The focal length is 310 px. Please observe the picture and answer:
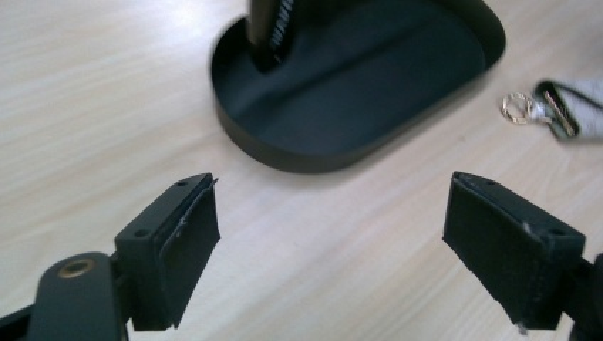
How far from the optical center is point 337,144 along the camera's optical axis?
24.6cm

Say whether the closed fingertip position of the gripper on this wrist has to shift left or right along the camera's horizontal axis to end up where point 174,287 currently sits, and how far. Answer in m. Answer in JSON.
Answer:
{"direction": "left", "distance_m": 0.039}

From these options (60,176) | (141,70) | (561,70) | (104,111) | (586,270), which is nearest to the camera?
(586,270)

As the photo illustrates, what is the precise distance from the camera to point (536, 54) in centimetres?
33.8

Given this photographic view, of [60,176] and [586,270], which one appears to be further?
[60,176]

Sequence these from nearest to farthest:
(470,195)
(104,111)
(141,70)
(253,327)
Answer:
(470,195) → (253,327) → (104,111) → (141,70)

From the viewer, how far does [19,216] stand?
0.620 feet

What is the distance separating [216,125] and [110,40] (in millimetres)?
127

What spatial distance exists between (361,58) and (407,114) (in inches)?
2.76

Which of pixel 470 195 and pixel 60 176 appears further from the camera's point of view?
pixel 60 176

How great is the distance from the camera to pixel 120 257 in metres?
0.064

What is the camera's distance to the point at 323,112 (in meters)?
0.257

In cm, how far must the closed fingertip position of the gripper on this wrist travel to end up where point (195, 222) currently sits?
4.9

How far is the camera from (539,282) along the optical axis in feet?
0.212

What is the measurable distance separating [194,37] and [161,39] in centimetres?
2.8

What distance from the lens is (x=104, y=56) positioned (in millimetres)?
254

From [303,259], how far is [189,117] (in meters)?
0.137

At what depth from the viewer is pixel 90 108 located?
22.9 centimetres

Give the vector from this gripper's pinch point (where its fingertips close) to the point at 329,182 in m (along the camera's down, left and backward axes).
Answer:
(0.001, -0.011, -0.116)

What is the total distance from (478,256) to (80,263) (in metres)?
0.096

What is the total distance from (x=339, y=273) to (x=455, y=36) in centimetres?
28.3

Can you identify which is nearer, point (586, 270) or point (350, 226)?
point (586, 270)

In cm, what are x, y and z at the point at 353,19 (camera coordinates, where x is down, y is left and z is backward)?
(-15.5, -5.3, -31.4)

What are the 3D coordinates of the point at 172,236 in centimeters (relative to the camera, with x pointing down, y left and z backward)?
(1.5, 3.0, -7.0)

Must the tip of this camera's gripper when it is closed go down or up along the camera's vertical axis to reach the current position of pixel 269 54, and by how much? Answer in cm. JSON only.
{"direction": "up", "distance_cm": 8.8}

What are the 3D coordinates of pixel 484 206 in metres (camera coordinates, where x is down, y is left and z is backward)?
(0.009, -0.047, -0.080)

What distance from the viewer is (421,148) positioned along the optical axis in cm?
25.6
